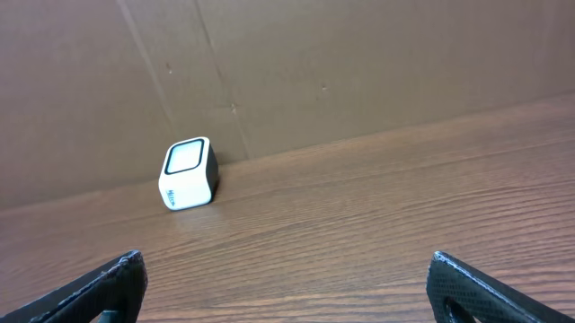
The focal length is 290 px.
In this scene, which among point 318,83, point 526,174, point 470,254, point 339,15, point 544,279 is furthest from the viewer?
point 318,83

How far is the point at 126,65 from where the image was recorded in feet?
1.957

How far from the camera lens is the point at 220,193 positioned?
0.554 m

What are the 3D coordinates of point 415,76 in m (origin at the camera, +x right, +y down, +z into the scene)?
(0.254, -0.163, 0.564)

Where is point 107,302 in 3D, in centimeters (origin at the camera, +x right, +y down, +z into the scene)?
(-4.7, 3.7, 7.6)

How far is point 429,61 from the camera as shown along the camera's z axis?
0.549m

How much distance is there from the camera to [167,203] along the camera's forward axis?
526 millimetres

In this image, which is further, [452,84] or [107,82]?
[107,82]

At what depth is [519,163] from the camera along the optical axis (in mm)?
407

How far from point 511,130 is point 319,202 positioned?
357 mm

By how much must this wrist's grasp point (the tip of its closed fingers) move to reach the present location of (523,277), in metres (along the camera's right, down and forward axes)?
(0.218, 0.073, 0.169)

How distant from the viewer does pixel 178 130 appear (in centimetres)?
65.6

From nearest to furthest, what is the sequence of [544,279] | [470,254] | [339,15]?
[544,279] → [470,254] → [339,15]

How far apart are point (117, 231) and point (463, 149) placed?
0.614m

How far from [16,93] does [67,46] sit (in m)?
0.190

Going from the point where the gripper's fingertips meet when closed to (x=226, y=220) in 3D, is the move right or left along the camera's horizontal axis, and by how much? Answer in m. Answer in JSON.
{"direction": "left", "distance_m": 0.093}

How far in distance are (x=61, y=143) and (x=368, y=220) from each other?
0.735m

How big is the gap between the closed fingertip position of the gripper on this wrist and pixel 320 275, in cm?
24.9

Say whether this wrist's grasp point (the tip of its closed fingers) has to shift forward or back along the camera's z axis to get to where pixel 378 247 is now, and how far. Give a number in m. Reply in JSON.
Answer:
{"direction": "forward", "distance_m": 0.244}

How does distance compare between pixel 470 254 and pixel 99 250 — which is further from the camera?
pixel 99 250

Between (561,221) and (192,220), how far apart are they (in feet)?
1.601

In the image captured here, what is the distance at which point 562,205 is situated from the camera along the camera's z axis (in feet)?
1.061

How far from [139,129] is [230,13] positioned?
13.03 inches

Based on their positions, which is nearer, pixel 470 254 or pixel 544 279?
pixel 544 279

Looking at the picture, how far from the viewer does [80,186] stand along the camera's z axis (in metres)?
0.752

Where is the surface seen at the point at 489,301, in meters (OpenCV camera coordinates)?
(0.047, 0.033, 0.067)

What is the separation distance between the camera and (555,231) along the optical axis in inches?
11.73
